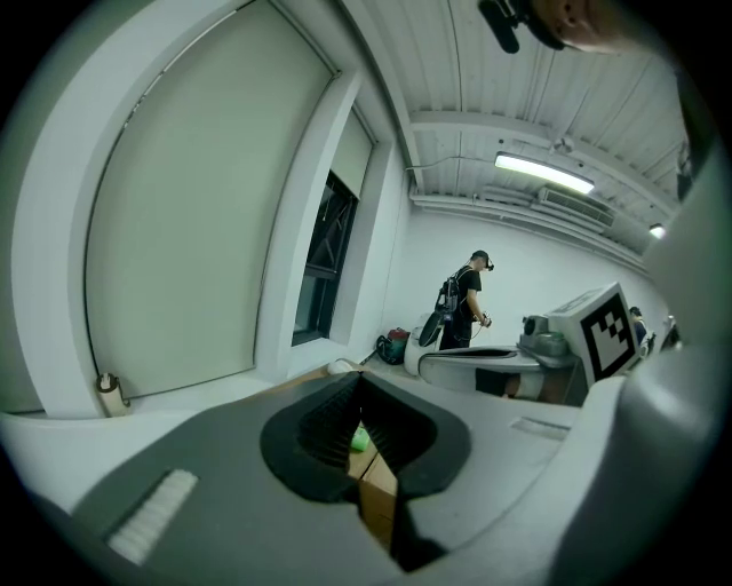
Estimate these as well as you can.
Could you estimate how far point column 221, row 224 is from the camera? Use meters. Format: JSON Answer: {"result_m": 0.590}
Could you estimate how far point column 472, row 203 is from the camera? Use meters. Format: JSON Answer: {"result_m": 2.159}
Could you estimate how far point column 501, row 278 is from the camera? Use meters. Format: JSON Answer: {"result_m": 2.413}
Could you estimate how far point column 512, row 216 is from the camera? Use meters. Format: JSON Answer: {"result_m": 2.047}
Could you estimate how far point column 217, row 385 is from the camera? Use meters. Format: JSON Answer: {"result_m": 0.646}
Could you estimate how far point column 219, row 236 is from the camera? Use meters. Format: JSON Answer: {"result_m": 0.594}
